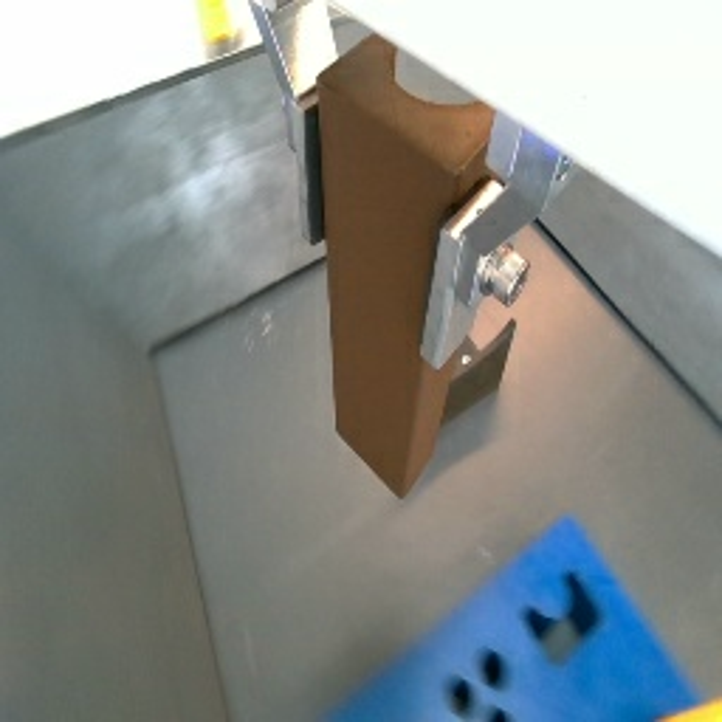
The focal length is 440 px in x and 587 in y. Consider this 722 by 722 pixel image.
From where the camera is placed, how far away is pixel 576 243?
54.6 cm

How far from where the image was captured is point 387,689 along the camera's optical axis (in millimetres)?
296

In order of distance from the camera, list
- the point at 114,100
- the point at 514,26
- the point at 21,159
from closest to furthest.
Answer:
the point at 514,26
the point at 21,159
the point at 114,100

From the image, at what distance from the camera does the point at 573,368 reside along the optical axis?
474 millimetres

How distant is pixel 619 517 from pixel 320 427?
0.29 m

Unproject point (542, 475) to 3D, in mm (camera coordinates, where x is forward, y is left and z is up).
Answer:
(418, -181, -79)

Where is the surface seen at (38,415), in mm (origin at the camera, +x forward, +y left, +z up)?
(358, 258, -32)

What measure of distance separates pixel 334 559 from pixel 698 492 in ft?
1.10

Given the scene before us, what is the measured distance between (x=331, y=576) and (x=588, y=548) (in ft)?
0.68

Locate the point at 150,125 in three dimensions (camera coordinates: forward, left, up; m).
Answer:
(0.499, 0.230, 0.204)

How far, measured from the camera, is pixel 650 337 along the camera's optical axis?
1.573 ft

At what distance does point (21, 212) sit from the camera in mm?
463

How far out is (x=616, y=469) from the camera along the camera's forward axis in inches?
16.40

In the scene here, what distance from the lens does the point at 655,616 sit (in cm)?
35.5

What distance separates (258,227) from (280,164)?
0.212 feet

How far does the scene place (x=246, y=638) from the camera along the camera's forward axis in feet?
1.19

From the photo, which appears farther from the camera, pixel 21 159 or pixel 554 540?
pixel 21 159

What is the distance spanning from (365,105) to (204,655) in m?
0.34

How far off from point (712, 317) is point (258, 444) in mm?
472

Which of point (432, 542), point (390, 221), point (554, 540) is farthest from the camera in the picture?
point (432, 542)

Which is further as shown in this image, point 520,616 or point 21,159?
point 21,159

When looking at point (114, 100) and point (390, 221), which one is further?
point (114, 100)

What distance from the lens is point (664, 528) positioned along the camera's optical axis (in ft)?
1.27
